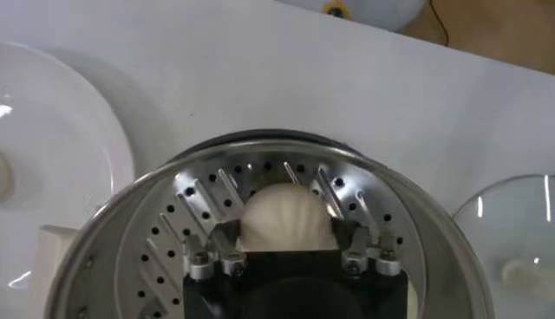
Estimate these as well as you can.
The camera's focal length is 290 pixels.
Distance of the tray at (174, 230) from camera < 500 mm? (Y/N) Y
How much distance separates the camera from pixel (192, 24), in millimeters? The camera is 352 mm from pixel (192, 24).
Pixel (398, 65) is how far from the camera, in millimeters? Approximately 369 mm.
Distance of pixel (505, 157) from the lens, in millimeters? That's 397 mm.
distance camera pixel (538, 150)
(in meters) Maybe 0.397 m.
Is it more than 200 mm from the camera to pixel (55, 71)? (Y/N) Y
